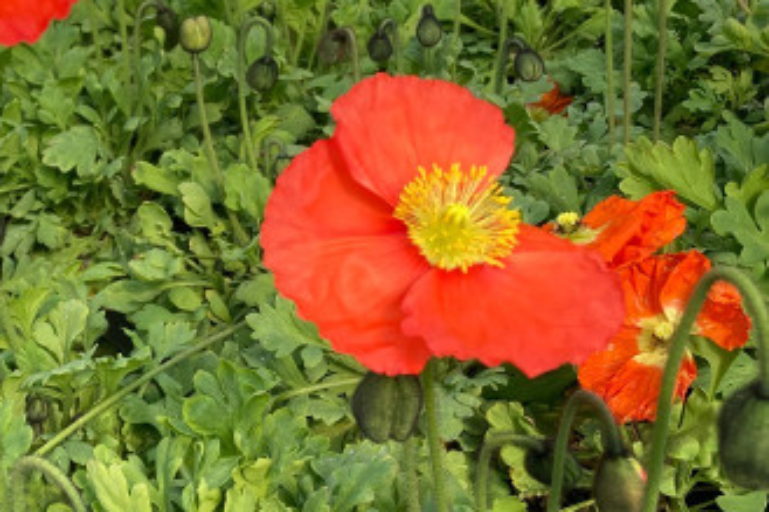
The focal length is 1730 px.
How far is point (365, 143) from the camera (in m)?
0.350
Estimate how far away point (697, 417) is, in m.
0.509
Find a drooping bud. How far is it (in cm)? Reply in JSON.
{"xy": [618, 492], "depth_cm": 35.3}
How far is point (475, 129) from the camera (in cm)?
36.1
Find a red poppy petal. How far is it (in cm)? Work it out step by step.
Location: (520, 307)
Opposite edges: (405, 319), (620, 295)
Size in the image = sqrt((620 - 405)^2 + (319 - 295)^2) = 216 px
Physical size ≈ 4.1 cm
Depth = focal length * physical size / size in the image = 1730 * 4.1 / 216 = 32.8 cm
